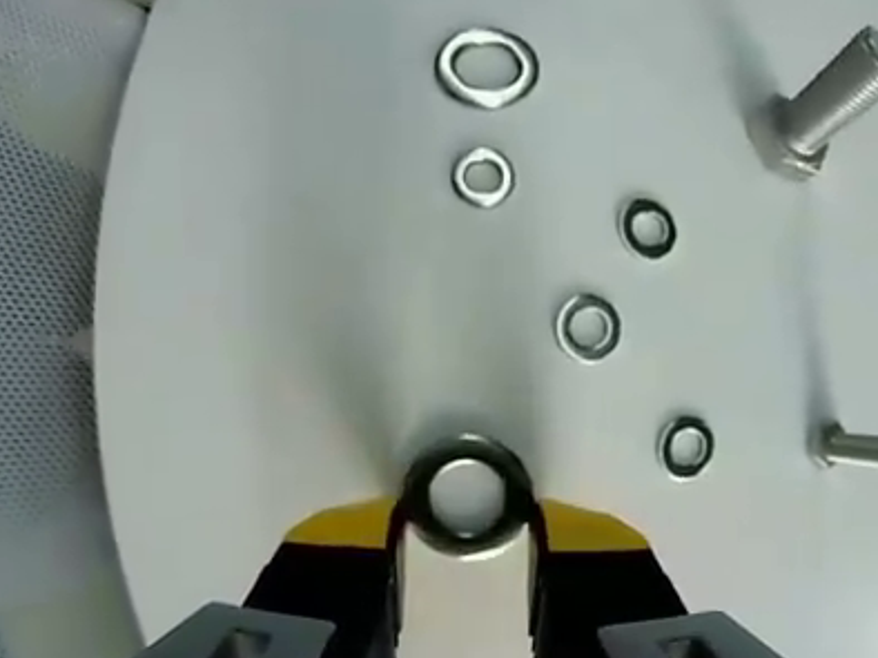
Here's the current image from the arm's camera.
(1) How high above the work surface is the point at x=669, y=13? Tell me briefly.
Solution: It's 0.0 centimeters up.
